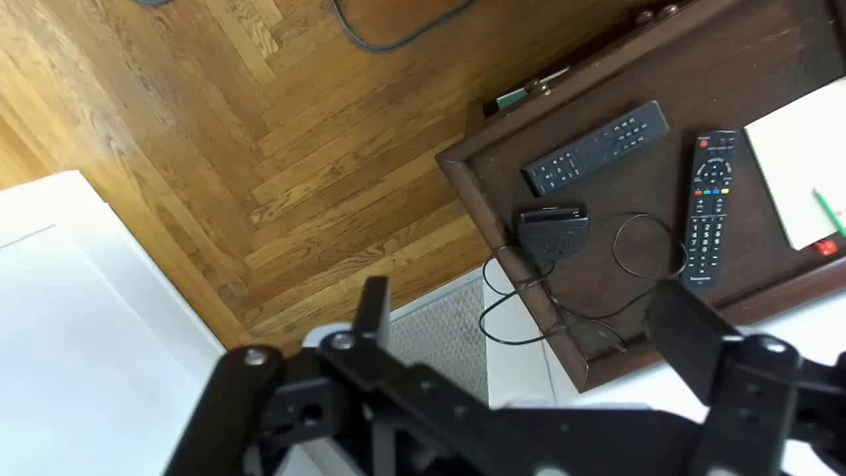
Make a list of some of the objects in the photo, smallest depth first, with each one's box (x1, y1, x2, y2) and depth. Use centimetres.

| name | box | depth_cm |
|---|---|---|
| black remote control | [521, 101, 669, 197] | 59.1 |
| black remote control | [681, 131, 738, 288] | 60.1 |
| white notepad | [746, 78, 846, 249] | 60.3 |
| black electronic device | [516, 206, 589, 262] | 63.8 |
| white door | [0, 173, 223, 476] | 125.0 |

